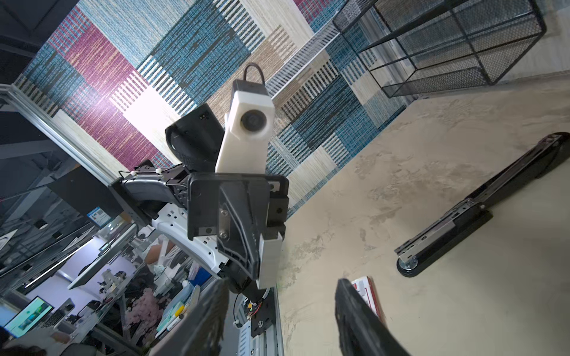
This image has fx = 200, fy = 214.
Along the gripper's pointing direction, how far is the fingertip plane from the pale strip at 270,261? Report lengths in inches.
1.2 inches
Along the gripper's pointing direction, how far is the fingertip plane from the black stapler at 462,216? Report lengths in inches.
7.0 inches
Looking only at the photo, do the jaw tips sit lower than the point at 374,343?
no
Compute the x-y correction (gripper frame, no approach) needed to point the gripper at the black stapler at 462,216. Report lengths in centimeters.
27.4 centimeters right, then 9.8 centimeters down
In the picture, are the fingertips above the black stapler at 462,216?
no
